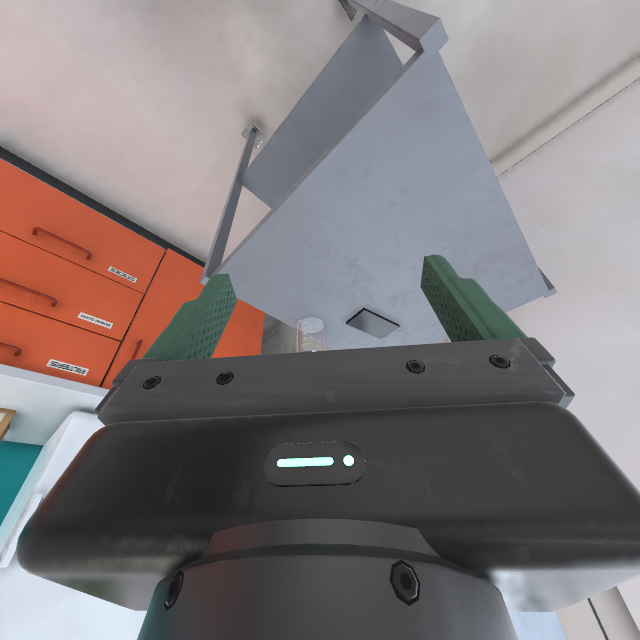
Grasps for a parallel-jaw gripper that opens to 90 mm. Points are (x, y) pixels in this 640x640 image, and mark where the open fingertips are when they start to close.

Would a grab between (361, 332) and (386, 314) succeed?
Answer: Yes

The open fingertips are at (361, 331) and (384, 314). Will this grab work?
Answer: Yes

